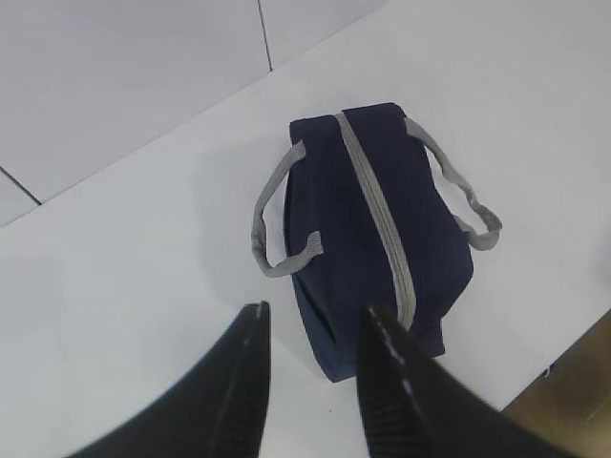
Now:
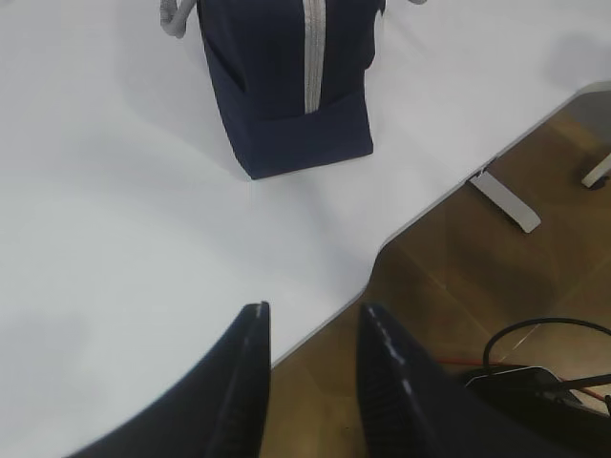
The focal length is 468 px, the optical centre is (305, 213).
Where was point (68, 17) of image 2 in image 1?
[151, 191]
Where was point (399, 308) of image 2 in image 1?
hidden
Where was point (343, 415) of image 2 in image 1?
out of view
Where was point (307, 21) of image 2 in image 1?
[399, 314]
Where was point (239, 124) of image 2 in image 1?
[322, 345]
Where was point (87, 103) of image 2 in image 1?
[174, 288]
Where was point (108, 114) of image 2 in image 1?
[193, 299]
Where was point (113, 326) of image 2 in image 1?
out of view
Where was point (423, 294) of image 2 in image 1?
hidden
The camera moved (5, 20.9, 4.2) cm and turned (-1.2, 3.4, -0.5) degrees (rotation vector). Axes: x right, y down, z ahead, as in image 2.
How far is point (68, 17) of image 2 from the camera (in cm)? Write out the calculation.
Same point in image 1: (151, 191)
Lens distortion: small
Without the rotation = (151, 191) rotated by (1.2, -3.4, 0.5) degrees = (120, 179)
Parallax in y = 179 - 17 = 162 px
Pixels from centre = 179 - 213 = -34 px
Depth = (focal length · move down - pixels from centre · move ahead) / parallax = (468 · 20.9 - (-34) · 4.2) / 162 = (9781.2 - (-142.8)) / 162 = 9924 / 162 = 61.3 cm
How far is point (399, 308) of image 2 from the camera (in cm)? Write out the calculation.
Same point in image 1: hidden, so can't triangulate
Depth ≈ 117.9 cm
